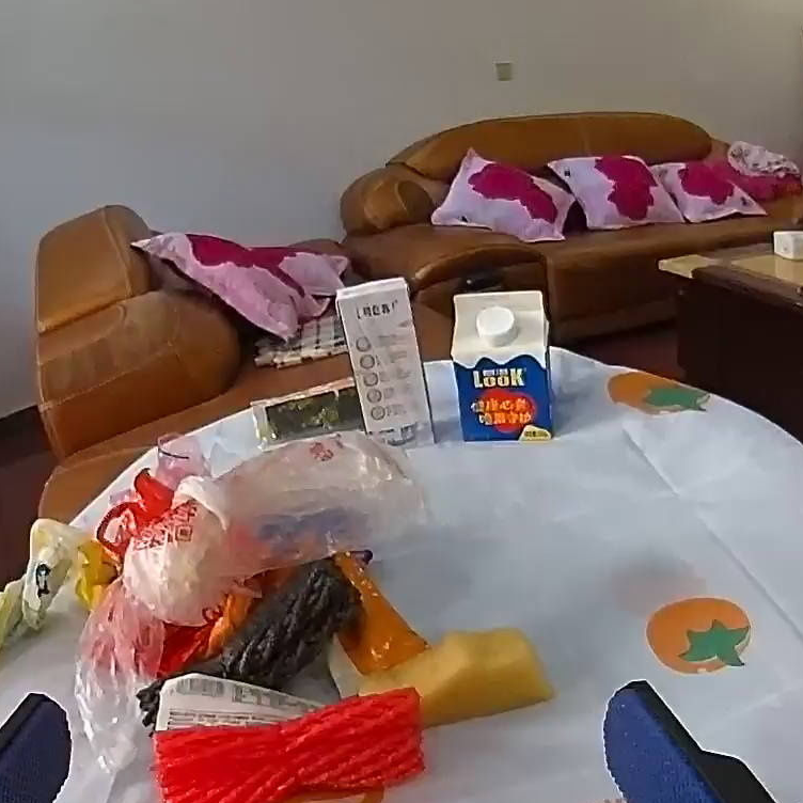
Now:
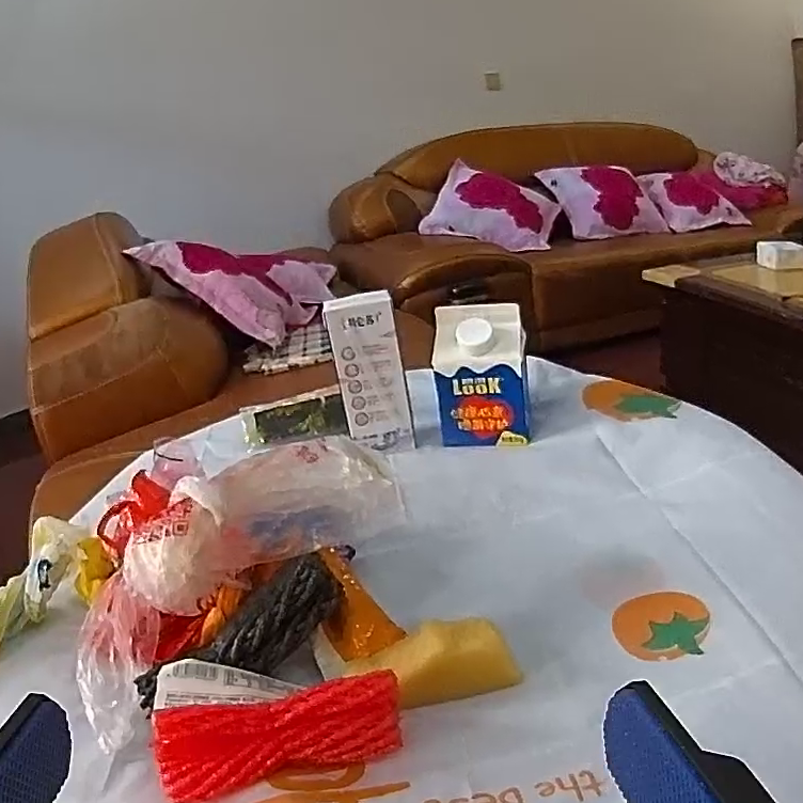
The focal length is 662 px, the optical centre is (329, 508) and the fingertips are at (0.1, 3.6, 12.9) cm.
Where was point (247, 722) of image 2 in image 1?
[256, 745]
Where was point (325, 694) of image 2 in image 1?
[341, 714]
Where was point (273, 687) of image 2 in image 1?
[285, 703]
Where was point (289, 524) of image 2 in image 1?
[302, 528]
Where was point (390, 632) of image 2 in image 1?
[411, 644]
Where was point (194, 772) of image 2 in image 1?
[200, 798]
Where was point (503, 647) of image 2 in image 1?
[534, 661]
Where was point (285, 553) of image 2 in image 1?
[298, 559]
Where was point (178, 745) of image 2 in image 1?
[183, 770]
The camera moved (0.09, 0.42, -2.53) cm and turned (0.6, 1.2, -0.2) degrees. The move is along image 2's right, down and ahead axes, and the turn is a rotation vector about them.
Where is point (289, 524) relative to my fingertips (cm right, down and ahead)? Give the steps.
Match in image 1: (302, 528)
Lens distortion: too large to triangulate
Depth ≈ 35.0 cm
Right of the camera = (x - centre x) · depth / focal length = (289 - 329) · 35.0 / 662 = -2.1 cm
Down from the camera = (y - centre y) · depth / focal length = (524 - 508) · 35.0 / 662 = 0.8 cm
Offset = (right, down, depth) - fingertips = (-2.1, 0.8, 35.0) - (0.1, 3.6, 12.9) = (-2.2, -2.8, 22.1) cm
Between the fingers? no
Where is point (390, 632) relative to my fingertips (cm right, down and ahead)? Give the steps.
Match in image 1: (411, 644)
Lens distortion: small
Corrected for the turn = (411, 644) rotated by (-0.6, -1.2, 0.2) degrees = (397, 651)
Disparity in y = 651 - 632 = 19 px
Pixels from centre = 651 - 508 = 143 px
Depth = (focal length · move down - pixels from centre · move ahead) / disparity = (662 · 0.42 - 143 · (-2.53)) / 19 = (278.04 - (-361.79)) / 19 = 639.83 / 19 = 33.7 cm
Right of the camera = (x - centre x) · depth / focal length = (390 - 329) · 33.7 / 662 = 3.1 cm
Down from the camera = (y - centre y) · depth / focal length = (632 - 508) · 33.7 / 662 = 6.3 cm
Offset = (right, down, depth) - fingertips = (3.1, 6.3, 33.7) - (0.1, 3.6, 12.9) = (3.0, 2.7, 20.8) cm
Between the fingers? no
